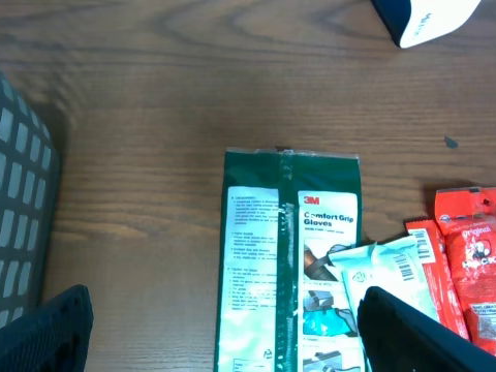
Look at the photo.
Approach-axis distance from fingertips to the green packet at (x=292, y=200), please. Report lengths in cm. -> To be level with the green packet at (x=292, y=200), the gripper must still advance 22.2 cm.
What's the sideways correction so the jaws line up with the green packet at (x=292, y=200) in cm? -> Compared with the fingertips, the green packet at (x=292, y=200) sits off to the side by 7.0 cm right.
What depth would a depth sensor at the camera report for the orange pack at (x=494, y=220) in cm? -> Along the camera's viewing axis, the orange pack at (x=494, y=220) is 30.5 cm out.
What's the lateral misalignment of the orange pack at (x=494, y=220) relative to the jaws in cm? -> Taken left-right from the claw, the orange pack at (x=494, y=220) is located 25.0 cm right.
